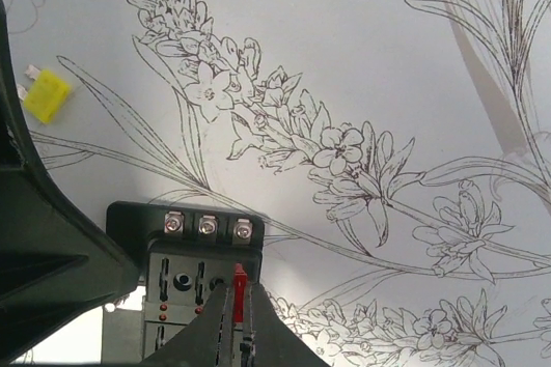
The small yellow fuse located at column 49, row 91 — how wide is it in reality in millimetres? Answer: Somewhere near 14 millimetres.
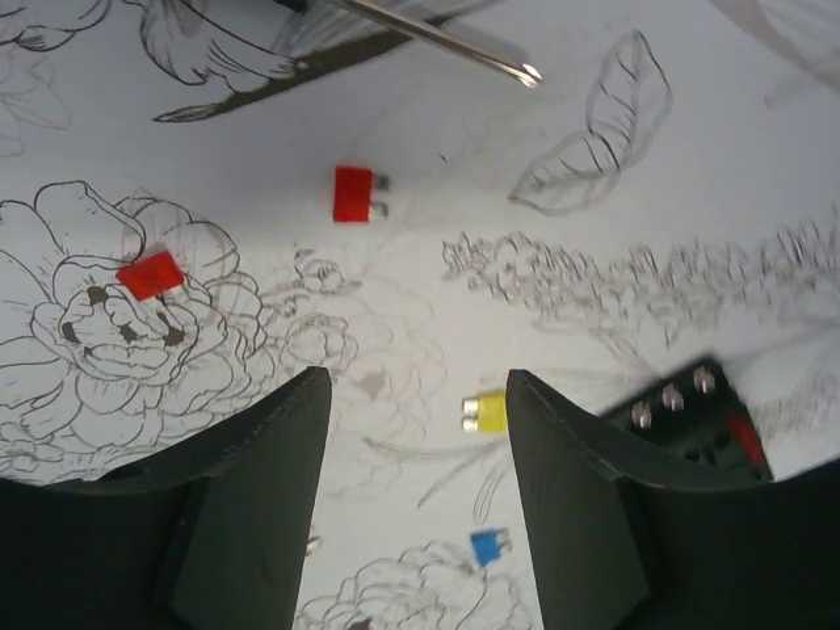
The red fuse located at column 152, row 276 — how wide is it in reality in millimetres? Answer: Somewhere near 13 millimetres.
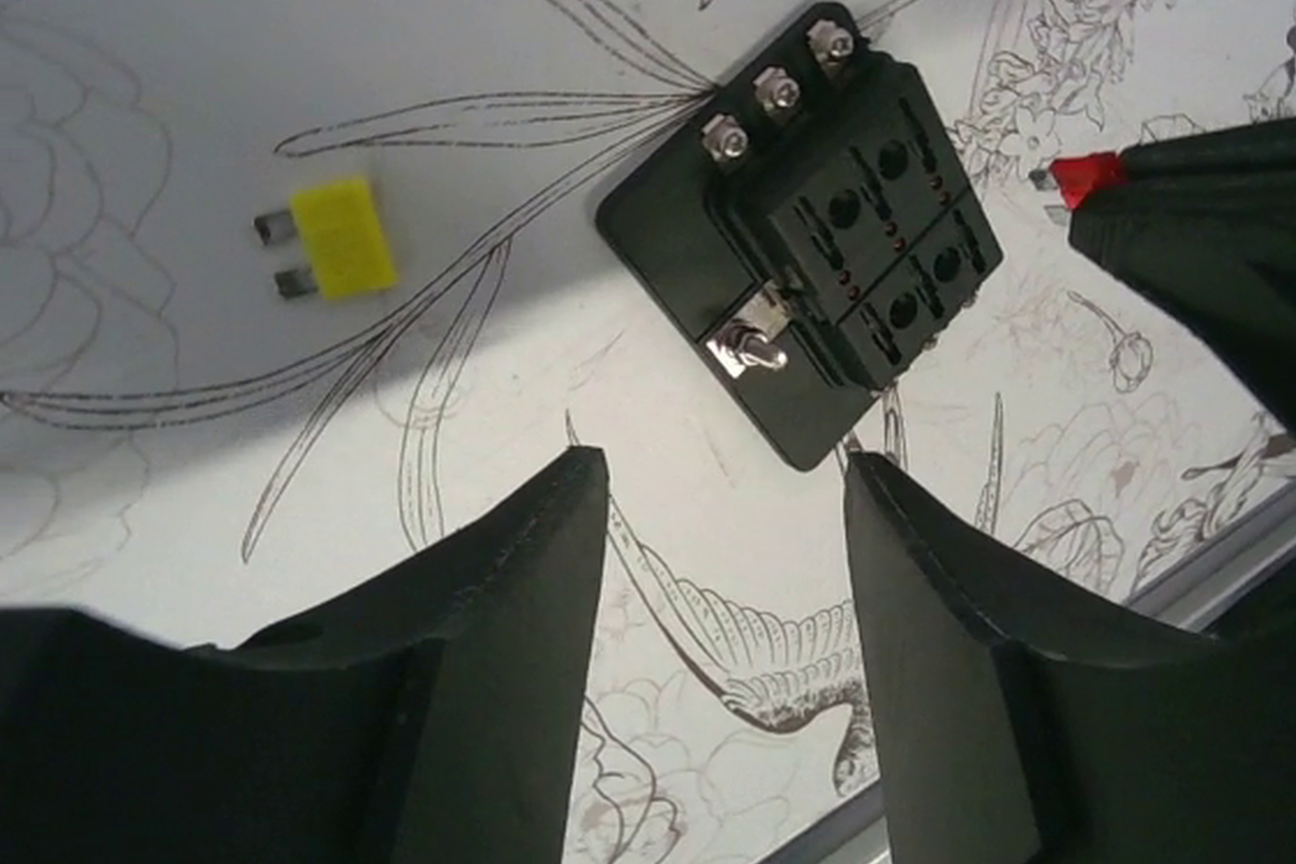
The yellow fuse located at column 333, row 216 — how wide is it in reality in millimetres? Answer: Somewhere near 13 millimetres.
